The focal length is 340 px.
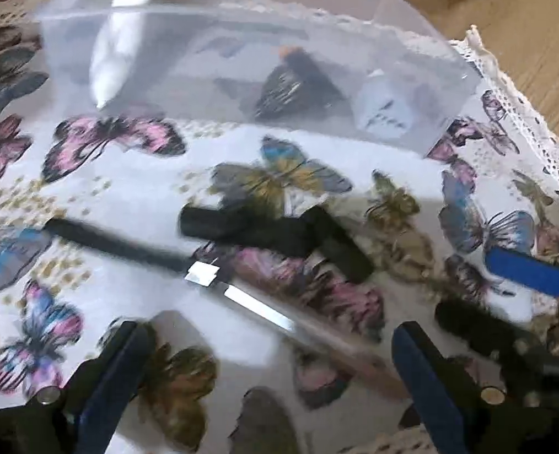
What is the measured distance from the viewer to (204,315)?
0.425ft

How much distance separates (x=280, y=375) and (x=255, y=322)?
0.079 feet

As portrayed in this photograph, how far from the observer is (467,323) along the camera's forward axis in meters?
0.132

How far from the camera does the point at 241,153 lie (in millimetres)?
182

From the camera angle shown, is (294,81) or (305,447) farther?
(294,81)

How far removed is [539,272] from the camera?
0.481 ft

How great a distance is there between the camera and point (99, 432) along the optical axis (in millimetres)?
63

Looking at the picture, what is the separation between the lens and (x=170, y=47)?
0.144m

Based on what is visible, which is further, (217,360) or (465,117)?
(465,117)

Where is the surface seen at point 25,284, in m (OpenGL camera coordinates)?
(-0.109, -0.024, -0.113)

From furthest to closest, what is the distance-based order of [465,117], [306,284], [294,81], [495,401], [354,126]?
[465,117] → [354,126] → [294,81] → [306,284] → [495,401]

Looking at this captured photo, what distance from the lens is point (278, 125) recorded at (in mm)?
202

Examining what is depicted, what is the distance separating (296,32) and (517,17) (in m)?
0.345

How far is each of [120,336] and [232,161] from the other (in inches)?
4.46

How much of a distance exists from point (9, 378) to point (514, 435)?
16.3 centimetres

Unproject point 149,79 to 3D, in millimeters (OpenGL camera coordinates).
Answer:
(-69, 80, -160)

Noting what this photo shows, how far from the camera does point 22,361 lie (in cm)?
9.6

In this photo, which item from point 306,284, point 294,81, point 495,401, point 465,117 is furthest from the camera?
point 465,117

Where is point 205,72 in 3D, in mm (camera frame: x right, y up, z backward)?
(-39, 82, -162)

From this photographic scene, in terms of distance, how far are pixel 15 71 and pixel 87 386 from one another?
243 millimetres

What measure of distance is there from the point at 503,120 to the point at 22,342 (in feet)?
1.496

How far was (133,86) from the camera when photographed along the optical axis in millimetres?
161

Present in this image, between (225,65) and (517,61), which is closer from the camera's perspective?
(225,65)
